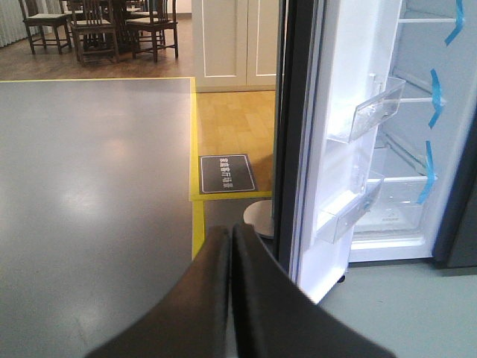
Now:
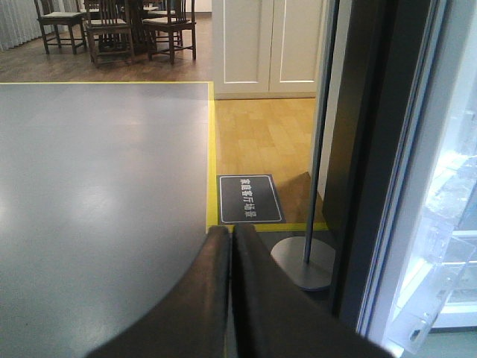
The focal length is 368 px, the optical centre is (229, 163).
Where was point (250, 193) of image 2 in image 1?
[227, 169]
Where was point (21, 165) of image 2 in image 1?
[19, 152]
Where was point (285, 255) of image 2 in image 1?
[255, 214]
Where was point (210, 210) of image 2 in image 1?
[192, 184]
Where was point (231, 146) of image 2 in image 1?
[211, 132]
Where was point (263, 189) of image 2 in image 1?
[239, 165]
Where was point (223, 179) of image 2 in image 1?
[204, 159]
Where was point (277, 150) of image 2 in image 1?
[253, 134]
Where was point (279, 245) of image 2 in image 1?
[251, 207]
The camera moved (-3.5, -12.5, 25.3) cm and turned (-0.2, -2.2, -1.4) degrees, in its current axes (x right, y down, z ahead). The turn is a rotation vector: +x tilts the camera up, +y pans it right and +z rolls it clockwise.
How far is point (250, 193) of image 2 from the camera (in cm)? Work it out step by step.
In image 1: (227, 169)
Lens distortion: small
Without the rotation = (227, 169) rotated by (0.2, 2.2, 1.4) degrees = (241, 168)
Parallax in y = 168 - 193 = -25 px
Pixels from centre = 168 - 163 = 5 px
Depth = (focal length × move down - pixels from centre × move ahead) / parallax = (368 × (-12.5) - 5 × 25.3) / (-25) = (-4600 - 126.5) / (-25) = -4726.5 / (-25) = 189.1 cm
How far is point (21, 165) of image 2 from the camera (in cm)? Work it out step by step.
In image 1: (19, 152)
Lens distortion: small
Without the rotation = (19, 152) rotated by (0.2, 2.2, 1.4) degrees = (38, 146)
Parallax in y = 146 - 165 = -19 px
Pixels from centre = 146 - 163 = -17 px
Depth = (focal length × move down - pixels from centre × move ahead) / parallax = (368 × (-12.5) - (-17) × 25.3) / (-19) = (-4600 - (-430.1)) / (-19) = -4169.9 / (-19) = 219.5 cm
